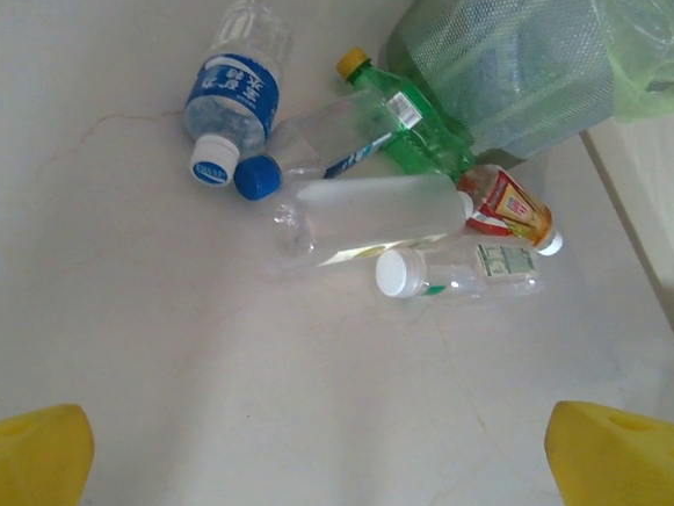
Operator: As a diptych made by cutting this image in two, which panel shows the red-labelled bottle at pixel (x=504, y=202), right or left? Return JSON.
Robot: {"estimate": "right"}
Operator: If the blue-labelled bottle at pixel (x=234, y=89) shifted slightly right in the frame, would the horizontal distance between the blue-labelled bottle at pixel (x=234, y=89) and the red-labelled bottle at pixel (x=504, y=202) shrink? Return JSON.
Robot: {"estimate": "yes"}
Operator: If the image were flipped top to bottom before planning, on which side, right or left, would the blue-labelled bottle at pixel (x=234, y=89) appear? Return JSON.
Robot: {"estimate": "left"}
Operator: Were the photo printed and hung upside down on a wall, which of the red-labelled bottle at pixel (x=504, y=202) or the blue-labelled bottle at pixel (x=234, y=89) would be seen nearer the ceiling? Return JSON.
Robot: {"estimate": "the red-labelled bottle"}
